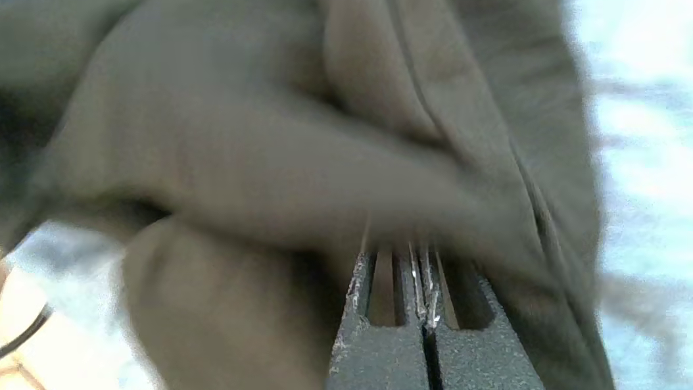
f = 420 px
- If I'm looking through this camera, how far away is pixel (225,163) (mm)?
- About 162 mm
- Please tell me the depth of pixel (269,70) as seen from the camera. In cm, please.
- About 16.4 cm
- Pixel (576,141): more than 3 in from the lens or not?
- Yes
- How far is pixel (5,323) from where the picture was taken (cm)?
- About 133.4 cm
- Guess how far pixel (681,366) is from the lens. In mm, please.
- About 140 mm
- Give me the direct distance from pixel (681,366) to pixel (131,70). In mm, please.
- About 239 mm
